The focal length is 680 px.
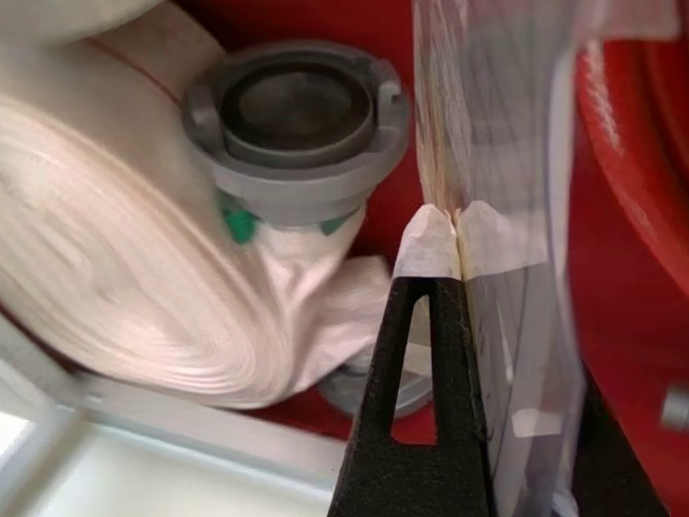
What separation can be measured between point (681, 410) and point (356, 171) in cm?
27.5

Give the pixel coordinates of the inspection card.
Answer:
(506, 38)

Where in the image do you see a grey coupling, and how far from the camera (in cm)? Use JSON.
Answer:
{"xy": [294, 118], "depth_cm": 31.1}

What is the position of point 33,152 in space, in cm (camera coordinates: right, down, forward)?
(-12.6, -4.3, 29.5)

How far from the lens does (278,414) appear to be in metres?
0.48

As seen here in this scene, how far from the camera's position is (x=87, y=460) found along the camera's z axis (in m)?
0.48

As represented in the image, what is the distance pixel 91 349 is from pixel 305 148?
0.25m

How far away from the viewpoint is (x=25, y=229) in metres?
0.36

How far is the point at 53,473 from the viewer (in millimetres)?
470

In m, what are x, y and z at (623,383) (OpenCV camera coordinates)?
(0.194, 0.087, 0.461)

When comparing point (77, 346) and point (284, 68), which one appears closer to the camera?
point (284, 68)

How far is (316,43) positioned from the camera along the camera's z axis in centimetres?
34.2

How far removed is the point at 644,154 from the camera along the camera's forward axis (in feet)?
0.64

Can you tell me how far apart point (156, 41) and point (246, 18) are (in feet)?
0.16

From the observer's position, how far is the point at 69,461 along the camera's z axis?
47.8 centimetres

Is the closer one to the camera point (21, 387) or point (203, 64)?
point (203, 64)

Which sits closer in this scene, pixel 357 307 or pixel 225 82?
pixel 225 82

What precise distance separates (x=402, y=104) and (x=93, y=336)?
25.7 cm

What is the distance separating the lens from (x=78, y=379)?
50.9cm
